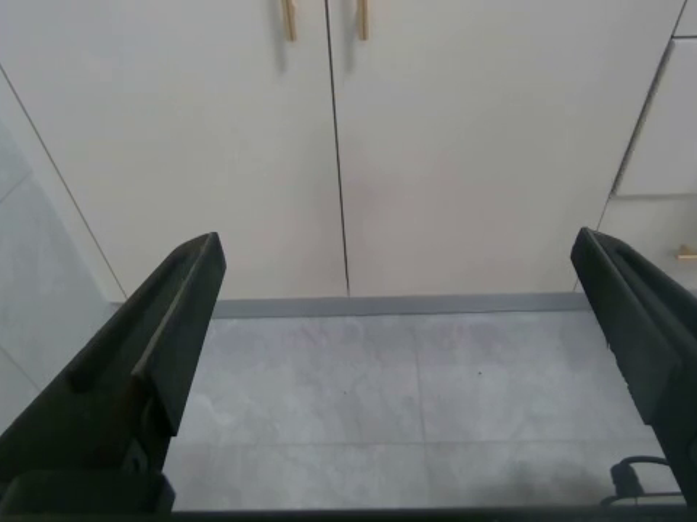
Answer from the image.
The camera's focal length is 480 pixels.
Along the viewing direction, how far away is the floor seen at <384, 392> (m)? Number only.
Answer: 0.88
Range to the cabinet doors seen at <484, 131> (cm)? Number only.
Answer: 66
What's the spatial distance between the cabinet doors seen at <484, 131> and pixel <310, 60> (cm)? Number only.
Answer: 26
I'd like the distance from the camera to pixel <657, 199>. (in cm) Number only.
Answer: 74
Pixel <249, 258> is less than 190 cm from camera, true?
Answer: yes
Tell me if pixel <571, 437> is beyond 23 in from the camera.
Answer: yes
